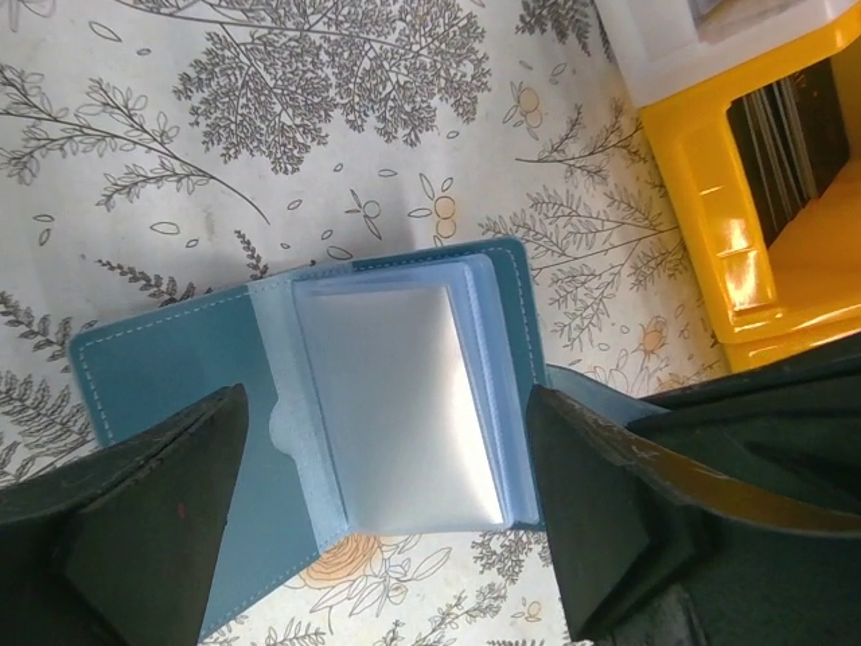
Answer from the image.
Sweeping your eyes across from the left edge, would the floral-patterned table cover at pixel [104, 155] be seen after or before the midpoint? before
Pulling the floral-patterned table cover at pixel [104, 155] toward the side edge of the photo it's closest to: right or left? left
